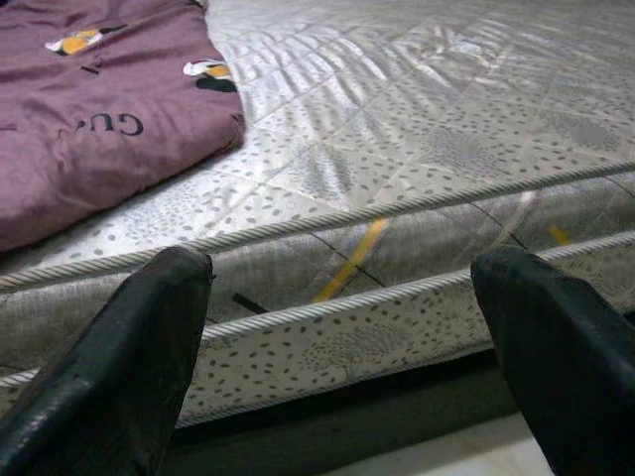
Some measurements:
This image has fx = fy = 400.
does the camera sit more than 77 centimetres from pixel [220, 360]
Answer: no
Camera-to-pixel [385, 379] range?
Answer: 45.2 centimetres
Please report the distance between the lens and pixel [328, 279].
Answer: 33.5 centimetres
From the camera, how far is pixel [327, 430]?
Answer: 46.4 centimetres
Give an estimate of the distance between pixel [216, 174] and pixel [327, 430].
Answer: 31.4 centimetres
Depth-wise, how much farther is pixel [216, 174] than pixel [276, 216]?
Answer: 5.5 centimetres
